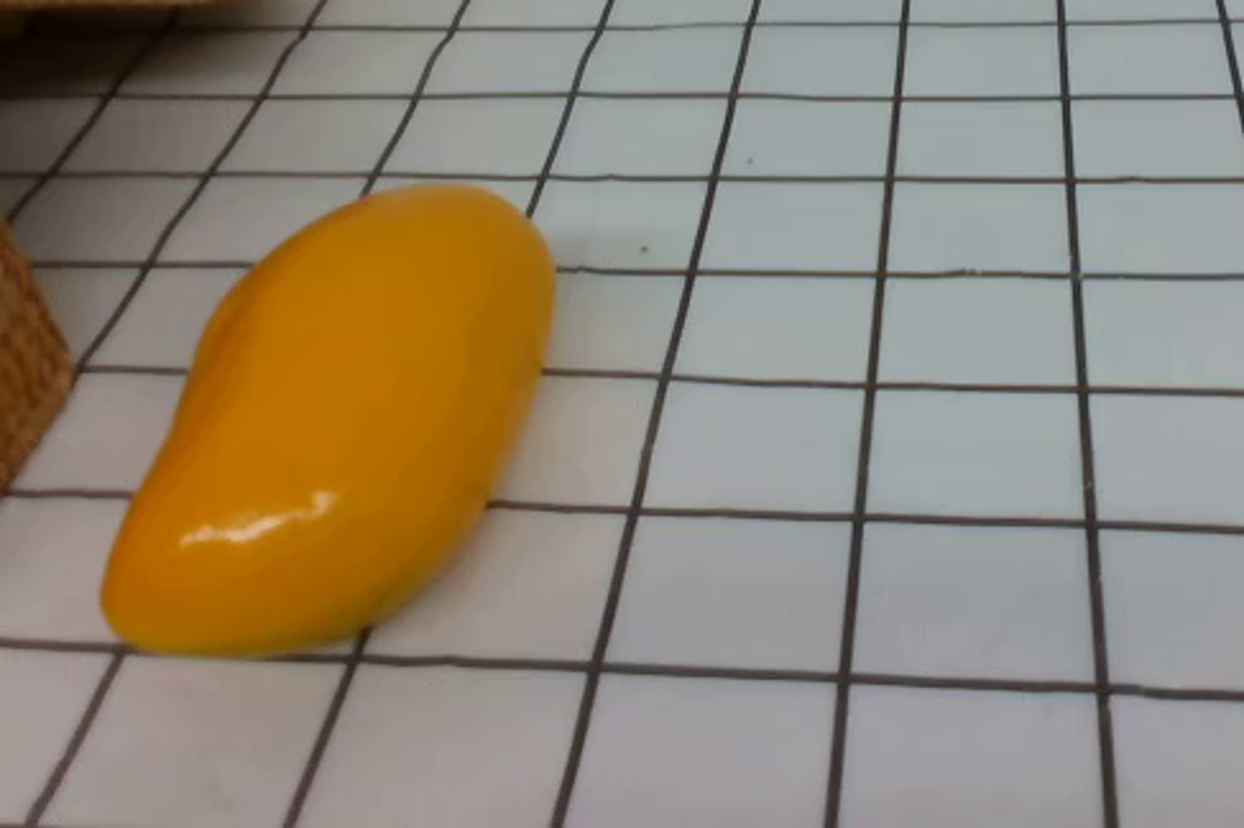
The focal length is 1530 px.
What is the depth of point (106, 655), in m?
0.327
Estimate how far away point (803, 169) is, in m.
0.436
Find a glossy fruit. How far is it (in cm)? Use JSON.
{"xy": [366, 366], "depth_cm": 31.8}
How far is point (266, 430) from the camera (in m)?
0.306
